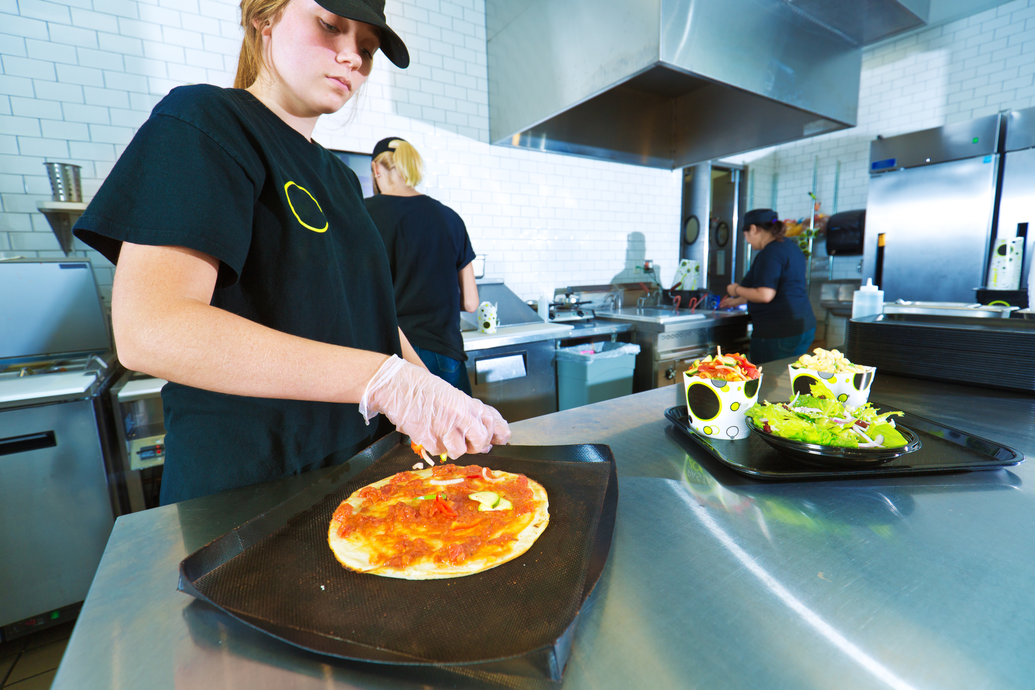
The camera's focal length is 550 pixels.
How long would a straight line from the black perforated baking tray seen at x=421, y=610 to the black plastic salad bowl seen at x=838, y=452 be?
0.500 m
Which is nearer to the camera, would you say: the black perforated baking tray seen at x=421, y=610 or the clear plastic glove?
Looks like the black perforated baking tray.
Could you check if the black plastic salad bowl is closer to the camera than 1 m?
yep
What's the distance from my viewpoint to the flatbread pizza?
The depth is 0.626 m.
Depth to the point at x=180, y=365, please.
Around 0.539 m.
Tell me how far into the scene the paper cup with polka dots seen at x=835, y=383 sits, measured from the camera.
It's about 0.843 m away.
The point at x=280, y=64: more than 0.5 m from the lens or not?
yep
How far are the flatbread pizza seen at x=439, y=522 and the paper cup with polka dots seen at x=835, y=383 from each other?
0.628 m or so.
